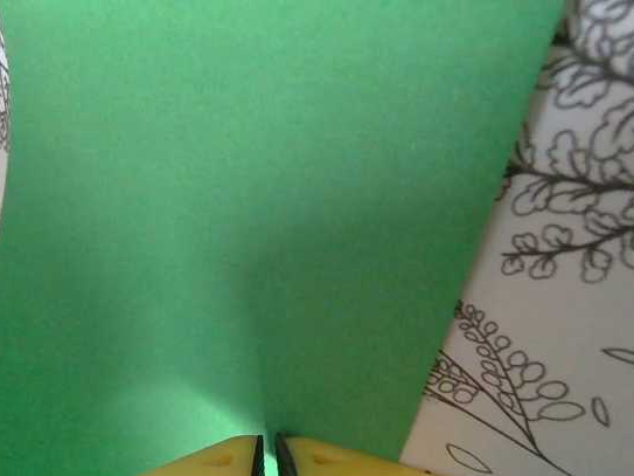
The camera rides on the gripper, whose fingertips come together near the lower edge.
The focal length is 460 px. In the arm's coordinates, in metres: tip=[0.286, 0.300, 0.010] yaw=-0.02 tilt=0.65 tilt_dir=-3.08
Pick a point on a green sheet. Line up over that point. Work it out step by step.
Green sheet: pixel (252, 184)
Going straight down, the gripper lands at: (277, 453)
Offset right in the image ~ -0.003 m
Offset up in the image ~ 0.056 m
Image right, in the arm's axes = (cos(yaw), sin(yaw)) = (cos(-0.02), sin(-0.02)) = (1.000, -0.020)
Image up, in the arm's axes = (-sin(yaw), cos(yaw)) = (0.020, 1.000)
Move = offset right * image right + offset up * image up = -0.003 * (1.000, -0.020) + 0.056 * (0.020, 1.000) = (-0.002, 0.056) m
Goal = tip + move = (0.286, 0.300) + (-0.002, 0.056) = (0.284, 0.356) m
Length of the move = sqrt((-0.002)**2 + 0.056**2) = 0.056 m
Lined up already (within 0.02 m)? 0.056 >= 0.02, so no
